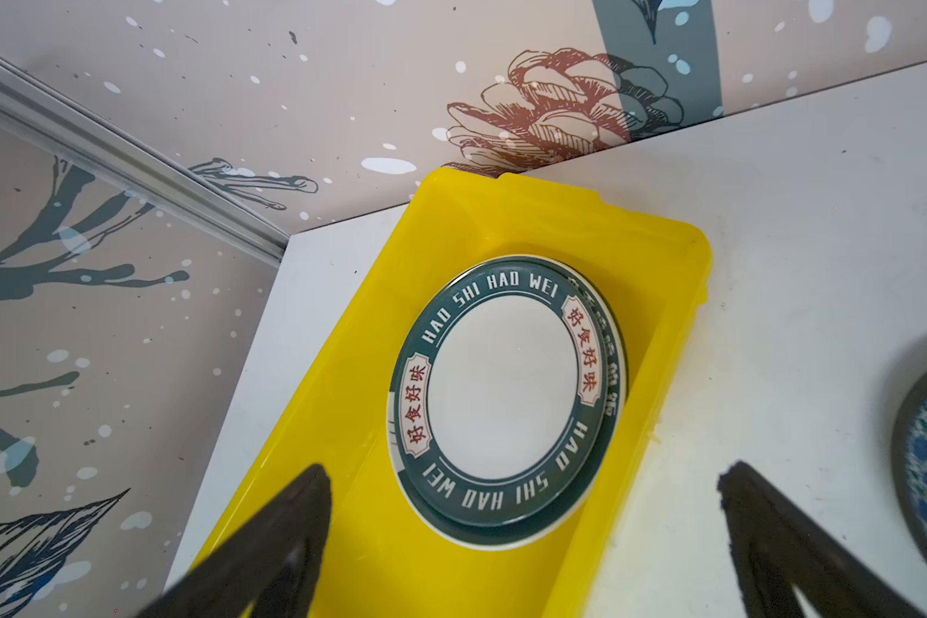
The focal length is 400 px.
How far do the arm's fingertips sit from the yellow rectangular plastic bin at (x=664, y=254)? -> 177 millimetres
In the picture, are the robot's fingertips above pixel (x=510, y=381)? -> no
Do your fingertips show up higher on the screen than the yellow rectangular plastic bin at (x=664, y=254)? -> no
